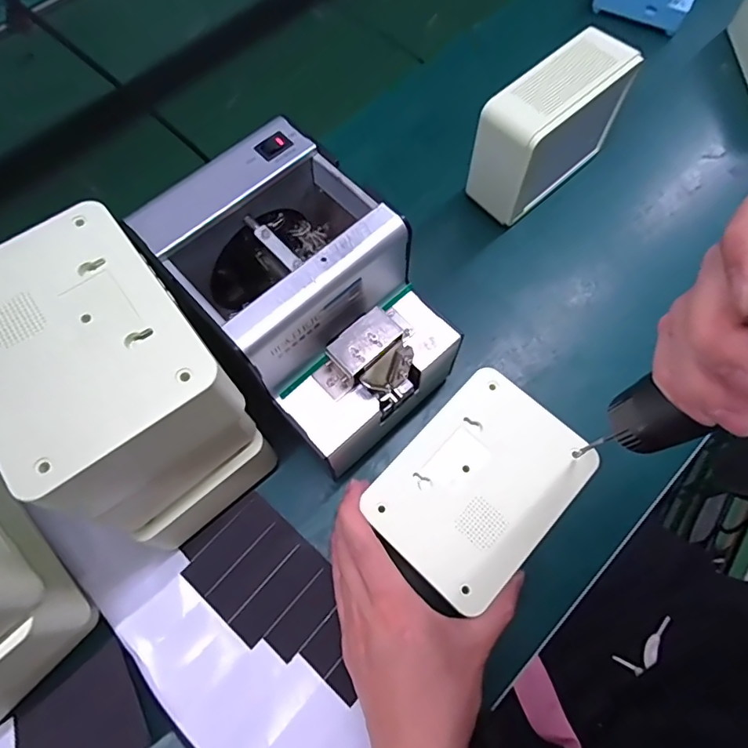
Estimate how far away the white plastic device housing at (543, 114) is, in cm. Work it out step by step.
Opposite edges: (466, 194), (638, 49)
True span ≈ 20.0 cm
Apparent span = √((638 − 466)² + (194 − 49)²) = 225 px
Focal length ≈ 500 px
Depth = focal length × true span ÷ apparent span = 500 × 20.0 ÷ 225 = 44.4 cm
